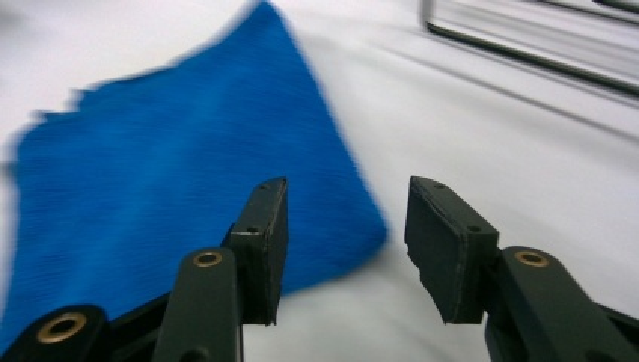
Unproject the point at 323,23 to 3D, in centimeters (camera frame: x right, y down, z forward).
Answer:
(0.3, -10.5, 21.8)

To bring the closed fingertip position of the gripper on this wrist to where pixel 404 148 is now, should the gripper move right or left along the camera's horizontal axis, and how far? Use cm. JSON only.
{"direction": "right", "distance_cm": 3.3}

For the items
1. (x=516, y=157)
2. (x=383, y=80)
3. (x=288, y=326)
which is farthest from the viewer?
(x=383, y=80)

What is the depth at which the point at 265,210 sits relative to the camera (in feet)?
0.266

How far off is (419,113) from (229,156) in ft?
0.326

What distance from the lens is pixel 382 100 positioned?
6.97 inches

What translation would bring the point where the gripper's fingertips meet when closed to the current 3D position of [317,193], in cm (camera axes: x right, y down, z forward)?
(-1.0, -0.1, 3.4)

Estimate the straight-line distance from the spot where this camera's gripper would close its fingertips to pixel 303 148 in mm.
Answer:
53

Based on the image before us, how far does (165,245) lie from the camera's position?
0.487 feet

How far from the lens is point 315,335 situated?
0.124m

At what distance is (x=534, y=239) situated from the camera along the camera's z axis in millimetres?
129

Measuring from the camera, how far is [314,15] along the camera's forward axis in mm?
224

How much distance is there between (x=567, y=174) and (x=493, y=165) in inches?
1.16

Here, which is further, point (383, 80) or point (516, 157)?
point (383, 80)

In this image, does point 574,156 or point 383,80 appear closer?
point 574,156

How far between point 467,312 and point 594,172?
11.1 centimetres

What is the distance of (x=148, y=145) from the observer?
0.594 ft

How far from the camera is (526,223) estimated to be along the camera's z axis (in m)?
0.132

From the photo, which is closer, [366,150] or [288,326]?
[288,326]

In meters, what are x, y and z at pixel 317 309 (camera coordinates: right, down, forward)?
(-0.001, 0.051, 0.128)

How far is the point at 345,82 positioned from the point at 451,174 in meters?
0.080

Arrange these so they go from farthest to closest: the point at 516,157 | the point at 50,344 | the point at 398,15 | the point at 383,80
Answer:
the point at 398,15
the point at 383,80
the point at 516,157
the point at 50,344

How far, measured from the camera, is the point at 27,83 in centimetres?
23.7

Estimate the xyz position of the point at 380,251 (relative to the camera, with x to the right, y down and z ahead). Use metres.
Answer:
(0.026, 0.029, 0.136)

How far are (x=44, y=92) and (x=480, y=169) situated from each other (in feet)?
0.931

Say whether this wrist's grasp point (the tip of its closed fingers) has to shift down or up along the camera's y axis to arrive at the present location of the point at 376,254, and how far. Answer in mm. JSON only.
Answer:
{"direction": "down", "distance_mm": 24}
